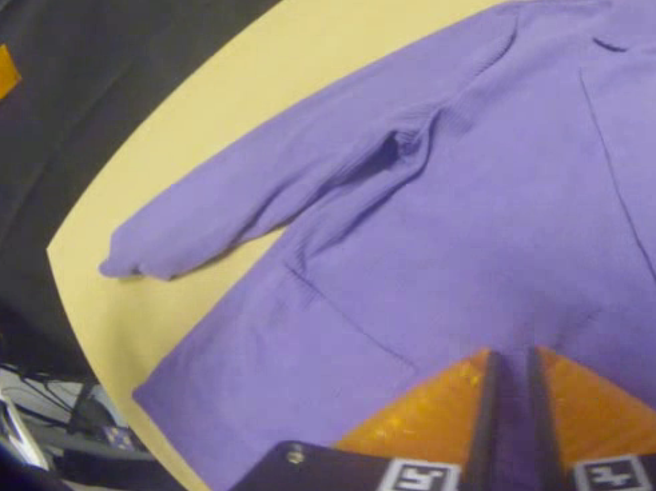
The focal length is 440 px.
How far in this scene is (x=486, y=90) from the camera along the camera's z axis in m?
0.27

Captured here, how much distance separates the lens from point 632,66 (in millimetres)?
220

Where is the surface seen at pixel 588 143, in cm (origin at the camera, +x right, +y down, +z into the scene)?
(15.7, -6.9, 21.8)

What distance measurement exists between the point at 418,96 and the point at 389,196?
0.307 feet

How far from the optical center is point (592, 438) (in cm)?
7.5

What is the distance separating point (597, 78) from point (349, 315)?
249 mm

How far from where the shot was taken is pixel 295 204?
31.1cm

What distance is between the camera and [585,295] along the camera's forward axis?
183 mm

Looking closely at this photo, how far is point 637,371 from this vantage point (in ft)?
0.49

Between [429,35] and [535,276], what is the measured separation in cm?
27.2

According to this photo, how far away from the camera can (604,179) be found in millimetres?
202

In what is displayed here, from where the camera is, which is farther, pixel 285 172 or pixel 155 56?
pixel 155 56

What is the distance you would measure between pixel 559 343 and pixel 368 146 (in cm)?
19.1

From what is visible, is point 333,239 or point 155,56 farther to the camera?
point 155,56

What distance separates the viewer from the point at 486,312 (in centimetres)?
20.6

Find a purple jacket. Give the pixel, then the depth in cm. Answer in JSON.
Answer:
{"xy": [513, 207], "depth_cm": 22.6}

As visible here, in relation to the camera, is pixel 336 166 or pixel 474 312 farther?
pixel 336 166

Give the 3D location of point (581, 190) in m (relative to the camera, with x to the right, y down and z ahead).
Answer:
(0.140, -0.033, 0.206)
